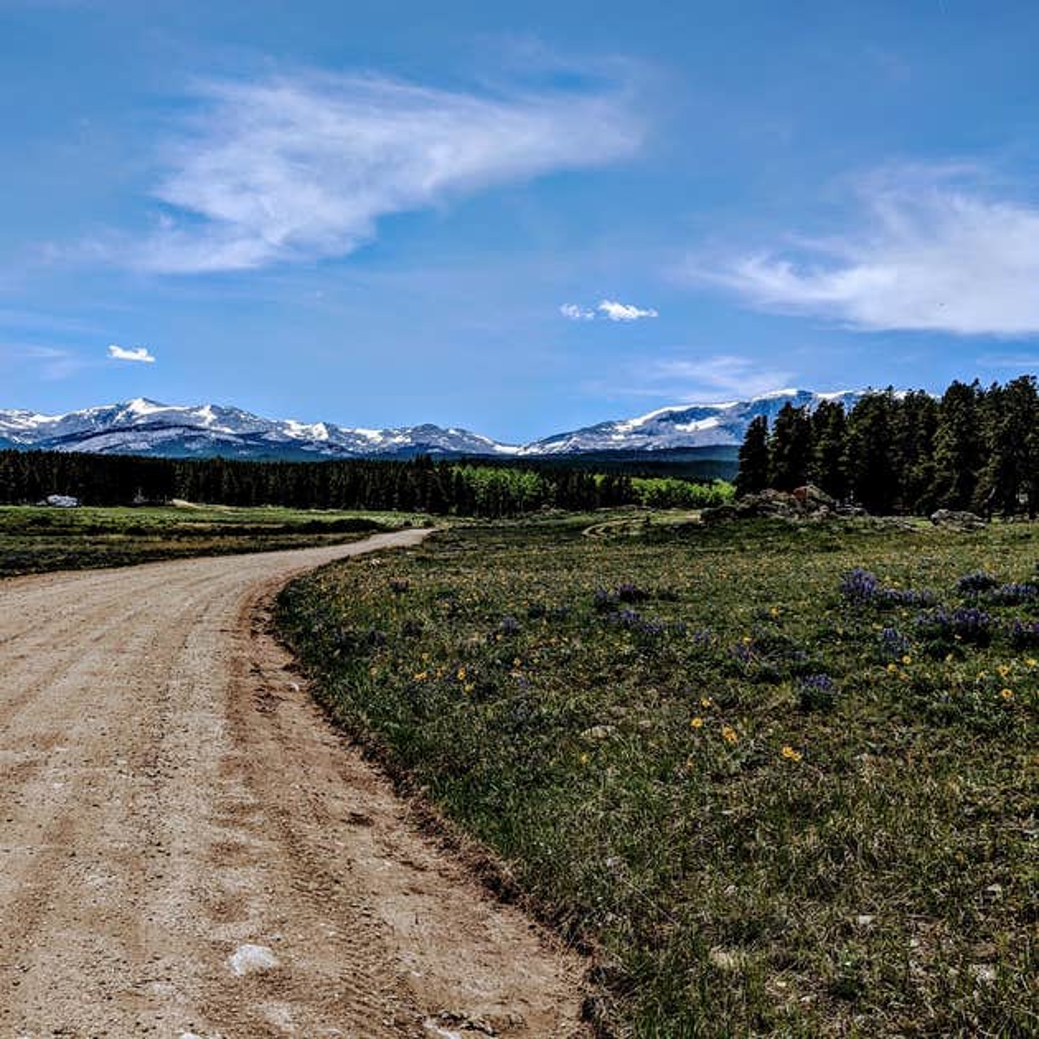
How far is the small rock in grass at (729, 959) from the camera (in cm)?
558.6
